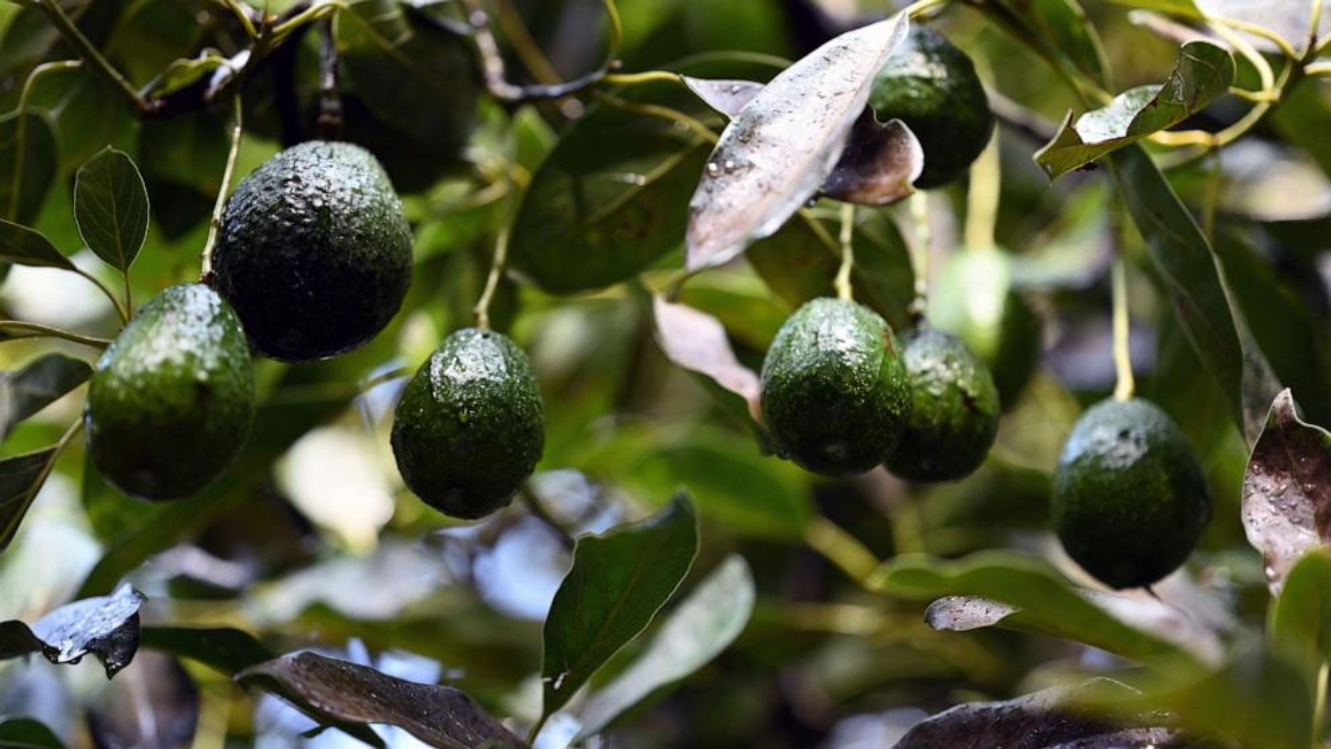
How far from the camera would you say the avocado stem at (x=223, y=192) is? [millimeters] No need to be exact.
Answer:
845 mm.
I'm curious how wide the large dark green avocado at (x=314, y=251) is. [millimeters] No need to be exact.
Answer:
77 mm.
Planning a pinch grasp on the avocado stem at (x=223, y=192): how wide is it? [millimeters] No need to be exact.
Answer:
5 mm.
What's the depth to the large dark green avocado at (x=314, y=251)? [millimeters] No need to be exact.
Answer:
828 mm.
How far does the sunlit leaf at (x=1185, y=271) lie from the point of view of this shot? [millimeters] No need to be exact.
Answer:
938 mm.
